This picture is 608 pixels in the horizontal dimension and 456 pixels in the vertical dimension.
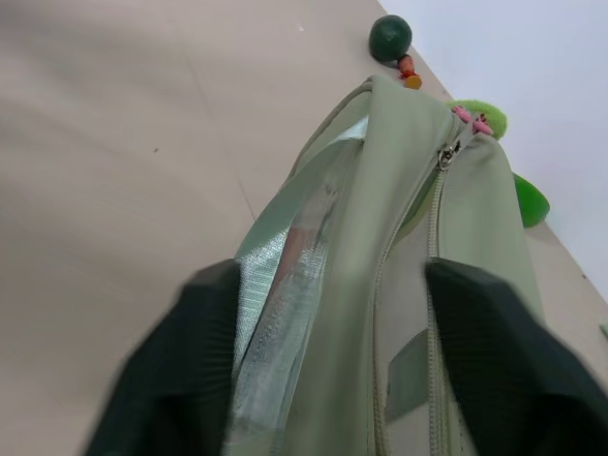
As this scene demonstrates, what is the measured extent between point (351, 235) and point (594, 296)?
49.0 cm

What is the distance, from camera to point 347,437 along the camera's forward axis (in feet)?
0.323

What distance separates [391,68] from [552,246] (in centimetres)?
33.7

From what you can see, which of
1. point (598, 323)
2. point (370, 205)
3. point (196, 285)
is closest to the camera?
point (196, 285)

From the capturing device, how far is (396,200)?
5.37 inches

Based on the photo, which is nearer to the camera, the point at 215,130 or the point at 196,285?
the point at 196,285

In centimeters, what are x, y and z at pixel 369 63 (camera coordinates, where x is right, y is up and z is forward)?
(9.8, 24.6, 61.3)

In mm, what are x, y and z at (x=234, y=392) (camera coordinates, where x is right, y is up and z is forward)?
(-15, -34, 85)

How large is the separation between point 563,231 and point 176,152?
18.55 inches

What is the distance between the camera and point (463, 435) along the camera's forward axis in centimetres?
7.8

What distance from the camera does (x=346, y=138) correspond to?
145 mm

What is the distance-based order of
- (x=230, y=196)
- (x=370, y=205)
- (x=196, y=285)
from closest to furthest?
(x=196, y=285), (x=370, y=205), (x=230, y=196)

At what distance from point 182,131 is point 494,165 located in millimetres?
259

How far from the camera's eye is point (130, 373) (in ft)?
0.218

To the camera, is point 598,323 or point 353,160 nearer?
point 353,160

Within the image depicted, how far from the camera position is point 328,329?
0.108 metres

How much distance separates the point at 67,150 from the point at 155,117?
83mm

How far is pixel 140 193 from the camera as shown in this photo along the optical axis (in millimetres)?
292

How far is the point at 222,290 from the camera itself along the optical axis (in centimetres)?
8.1

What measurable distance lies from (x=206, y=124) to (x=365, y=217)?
28.0cm

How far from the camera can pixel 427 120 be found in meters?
0.160

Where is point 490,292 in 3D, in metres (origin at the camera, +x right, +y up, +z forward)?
(0.036, -0.012, 0.078)

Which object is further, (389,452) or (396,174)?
(396,174)
